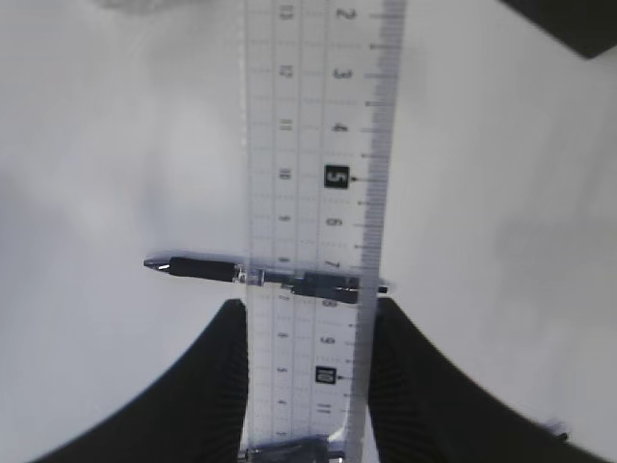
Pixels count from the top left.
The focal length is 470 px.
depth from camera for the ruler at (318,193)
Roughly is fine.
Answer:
approximately 10 centimeters
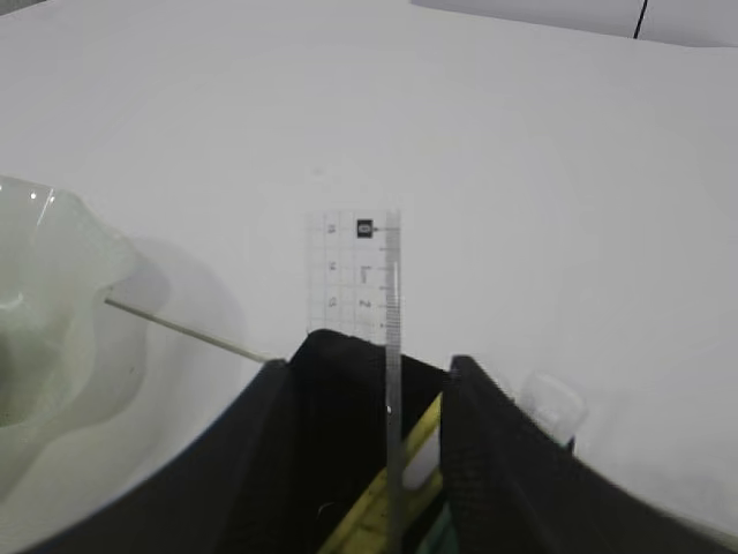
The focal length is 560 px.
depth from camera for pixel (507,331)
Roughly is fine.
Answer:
approximately 30 centimeters
